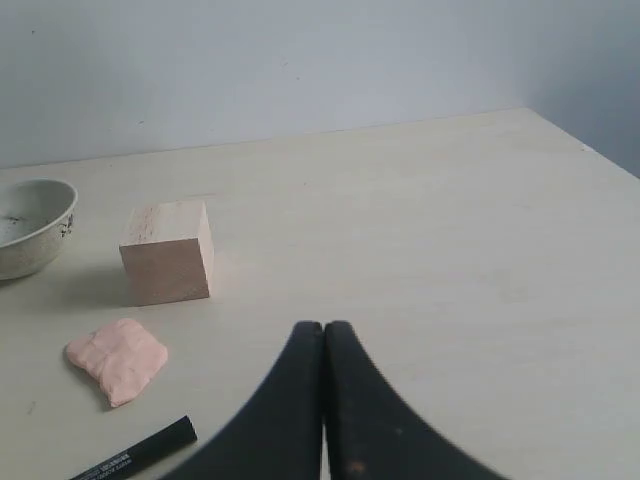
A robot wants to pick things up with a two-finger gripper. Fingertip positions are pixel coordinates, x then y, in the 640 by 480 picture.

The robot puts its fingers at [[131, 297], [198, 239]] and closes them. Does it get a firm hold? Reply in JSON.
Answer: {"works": false, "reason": "finger_hits_object"}

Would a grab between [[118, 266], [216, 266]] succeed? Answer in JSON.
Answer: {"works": true}

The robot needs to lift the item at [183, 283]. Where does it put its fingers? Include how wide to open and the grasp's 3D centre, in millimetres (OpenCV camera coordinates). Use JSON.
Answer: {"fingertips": [[117, 261], [223, 248]], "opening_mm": 87, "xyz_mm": [-123, 29, 414]}

